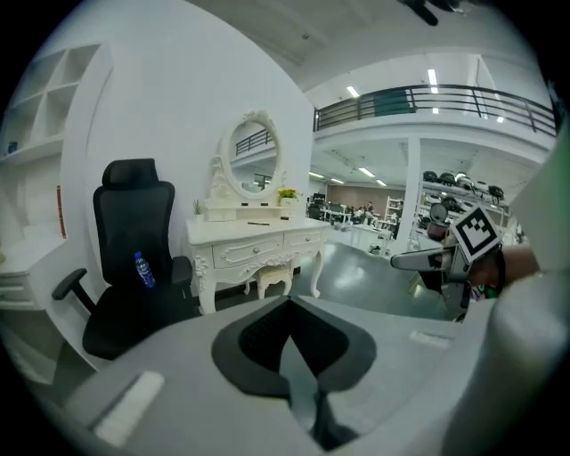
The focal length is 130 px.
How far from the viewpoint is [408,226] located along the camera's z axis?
1672mm

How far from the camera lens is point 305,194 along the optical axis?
132.0 centimetres

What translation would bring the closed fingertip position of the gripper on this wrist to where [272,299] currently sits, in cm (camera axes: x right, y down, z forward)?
(-1.8, 0.2, -1.2)

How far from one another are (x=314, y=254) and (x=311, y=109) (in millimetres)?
1437

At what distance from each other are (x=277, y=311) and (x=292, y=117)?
4.612ft

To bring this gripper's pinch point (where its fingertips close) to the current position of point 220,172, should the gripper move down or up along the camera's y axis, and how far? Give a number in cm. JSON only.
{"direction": "up", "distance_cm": 41.6}

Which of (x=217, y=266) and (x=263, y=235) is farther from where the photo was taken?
(x=263, y=235)

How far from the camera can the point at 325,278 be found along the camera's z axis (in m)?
1.493

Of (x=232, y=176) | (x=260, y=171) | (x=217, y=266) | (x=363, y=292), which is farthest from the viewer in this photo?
(x=363, y=292)

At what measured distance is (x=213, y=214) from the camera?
728 millimetres

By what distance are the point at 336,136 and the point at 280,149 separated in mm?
2881

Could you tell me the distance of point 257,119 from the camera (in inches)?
29.23

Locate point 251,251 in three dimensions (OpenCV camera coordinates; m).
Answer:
(-0.168, 0.109, 0.633)

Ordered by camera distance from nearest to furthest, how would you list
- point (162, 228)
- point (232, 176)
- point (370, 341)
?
1. point (370, 341)
2. point (162, 228)
3. point (232, 176)

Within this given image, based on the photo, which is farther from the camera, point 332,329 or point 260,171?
point 260,171

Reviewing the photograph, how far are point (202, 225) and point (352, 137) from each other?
349.7cm

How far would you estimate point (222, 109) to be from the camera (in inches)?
27.38

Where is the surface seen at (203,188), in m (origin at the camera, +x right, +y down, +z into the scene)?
(-0.553, -0.274, 0.796)

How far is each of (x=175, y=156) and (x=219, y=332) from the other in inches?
39.98

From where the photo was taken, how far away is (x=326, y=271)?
165.4cm

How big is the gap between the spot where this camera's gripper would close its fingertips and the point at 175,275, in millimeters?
517

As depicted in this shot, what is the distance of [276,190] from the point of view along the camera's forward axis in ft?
3.563

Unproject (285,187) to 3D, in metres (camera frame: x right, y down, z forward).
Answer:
(-0.007, -0.363, 1.136)

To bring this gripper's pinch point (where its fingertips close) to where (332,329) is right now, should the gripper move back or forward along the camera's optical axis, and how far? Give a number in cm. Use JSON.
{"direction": "back", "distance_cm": 4.9}

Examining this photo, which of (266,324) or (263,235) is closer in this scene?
(266,324)

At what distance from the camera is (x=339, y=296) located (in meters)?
1.205

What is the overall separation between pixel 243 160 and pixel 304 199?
0.685 meters
